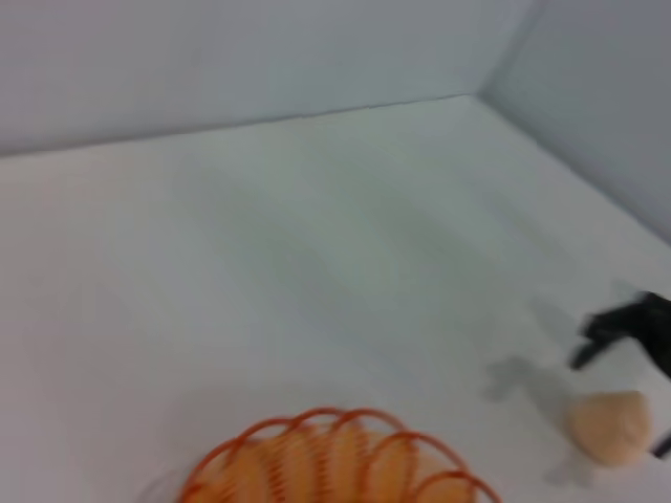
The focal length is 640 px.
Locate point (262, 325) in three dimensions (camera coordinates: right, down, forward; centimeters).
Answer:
(-4.2, 4.6, 40.8)

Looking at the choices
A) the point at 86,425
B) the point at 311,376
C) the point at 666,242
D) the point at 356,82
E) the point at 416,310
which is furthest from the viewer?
the point at 666,242

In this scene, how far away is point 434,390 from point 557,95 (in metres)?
0.561

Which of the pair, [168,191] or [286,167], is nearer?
[168,191]

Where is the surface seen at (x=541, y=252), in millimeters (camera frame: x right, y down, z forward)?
(219, -2, 661)

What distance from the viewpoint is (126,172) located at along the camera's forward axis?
45.2cm

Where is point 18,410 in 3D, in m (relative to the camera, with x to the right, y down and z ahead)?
(-0.143, 0.072, 0.298)

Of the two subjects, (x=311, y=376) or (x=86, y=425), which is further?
(x=311, y=376)

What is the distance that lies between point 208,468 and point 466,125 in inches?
24.55

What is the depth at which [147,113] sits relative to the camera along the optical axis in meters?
0.481

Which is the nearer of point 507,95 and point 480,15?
point 480,15

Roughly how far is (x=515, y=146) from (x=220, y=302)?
1.871 feet

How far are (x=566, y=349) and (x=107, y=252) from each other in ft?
1.262

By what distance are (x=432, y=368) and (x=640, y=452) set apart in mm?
157

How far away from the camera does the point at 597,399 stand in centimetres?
45.5

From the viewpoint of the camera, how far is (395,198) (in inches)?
23.75

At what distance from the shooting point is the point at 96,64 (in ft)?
1.362

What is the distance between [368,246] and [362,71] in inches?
8.46

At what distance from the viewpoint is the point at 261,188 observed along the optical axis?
1.692 ft

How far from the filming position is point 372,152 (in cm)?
64.8

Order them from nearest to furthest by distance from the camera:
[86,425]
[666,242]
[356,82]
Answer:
[86,425]
[356,82]
[666,242]

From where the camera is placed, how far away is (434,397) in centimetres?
43.4

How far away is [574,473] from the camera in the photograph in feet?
1.466
